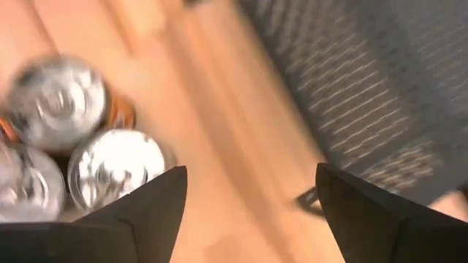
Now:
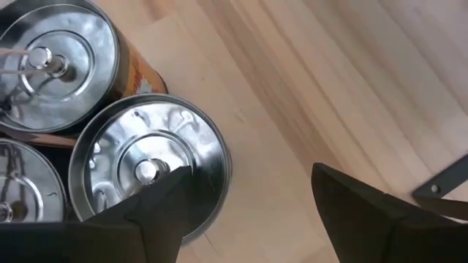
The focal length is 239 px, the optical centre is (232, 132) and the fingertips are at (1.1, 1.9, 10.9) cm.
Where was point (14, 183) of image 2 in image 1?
[29, 173]
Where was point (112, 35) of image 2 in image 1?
[102, 88]
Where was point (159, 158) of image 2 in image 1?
[127, 169]
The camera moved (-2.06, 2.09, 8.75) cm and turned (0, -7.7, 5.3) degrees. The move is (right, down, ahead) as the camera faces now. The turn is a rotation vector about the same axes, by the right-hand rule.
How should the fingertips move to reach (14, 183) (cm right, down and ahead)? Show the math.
Match in image 1: (29, 173)
Lens distortion: small
With the camera's turn undone = (29, 173) rotated by (0, 7.7, -5.3) degrees = (83, 185)
Shift in x = 83 - 14 = 69 px
Pixels from centre = 83 - 232 = -149 px
Depth = (focal length * move right - pixels from centre * move ahead) / shift = (239 * (-2.06) - (-149) * 8.75) / 69 = (-492.34 - (-1303.75)) / 69 = 811.41 / 69 = 11.8 cm
Right of the camera = (x - centre x) * depth / focal length = (14 - 232) * 11.8 / 239 = -10.8 cm
Down from the camera = (y - centre y) * depth / focal length = (183 - 132) * 11.8 / 239 = 2.5 cm
From the fingertips = (right, down, depth) - fingertips = (-10.8, 2.5, 11.8) - (1.1, 1.9, 10.9) = (-11.9, 0.6, 0.9) cm
Between the fingers? no
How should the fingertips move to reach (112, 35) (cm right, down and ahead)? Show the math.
Match in image 1: (102, 88)
Lens distortion: small
With the camera's turn undone = (102, 88) rotated by (0, 7.7, -5.3) degrees = (138, 101)
Shift in y = 101 - 35 = 66 px
Pixels from centre = 101 - 132 = -31 px
Depth = (focal length * move down - pixels from centre * move ahead) / shift = (239 * 2.09 - (-31) * 8.75) / 66 = (499.51 - (-271.25)) / 66 = 770.76 / 66 = 11.7 cm
Right of the camera = (x - centre x) * depth / focal length = (112 - 232) * 11.7 / 239 = -5.9 cm
Down from the camera = (y - centre y) * depth / focal length = (35 - 132) * 11.7 / 239 = -4.7 cm
From the fingertips = (right, down, depth) - fingertips = (-5.9, -4.7, 11.7) - (1.1, 1.9, 10.9) = (-7.0, -6.6, 0.8) cm
Between the fingers? no
